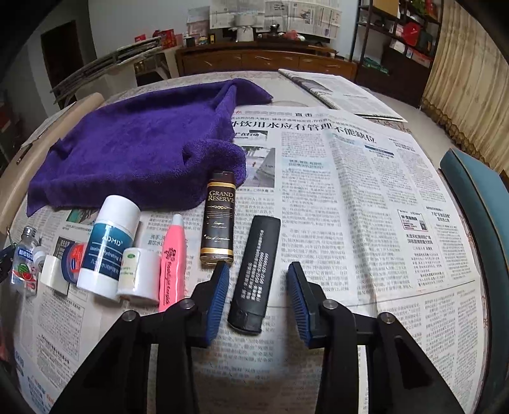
How wide is the black rectangular case where the fingers would close on it?

About 2.1 cm.

In this image, which is closer: the small white roll or the brown Grand Reserve bottle at (219, 219)?

That's the small white roll.

What depth would a depth sensor at the camera report for the pink tube?

Close to 12.0 cm.

